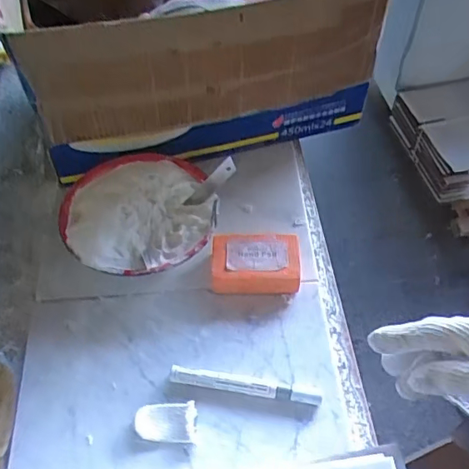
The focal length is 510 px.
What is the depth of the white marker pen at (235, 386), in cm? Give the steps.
Edge pixels: (169, 372), (322, 398)
Physical size across the view ≈ 14.6 cm
Size in pixels = √((322 − 169)² + (398 − 372)²) = 155 px
Depth = focal length × physical size ÷ size in pixels = 510 × 14.6 ÷ 155 = 48.0 cm
